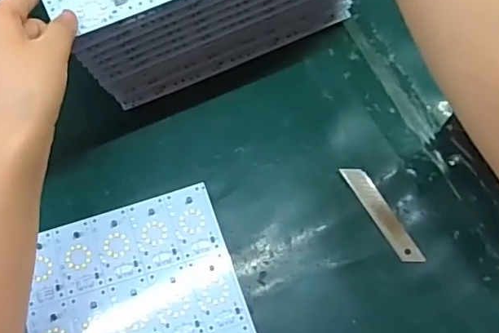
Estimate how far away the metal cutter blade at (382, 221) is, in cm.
43.7
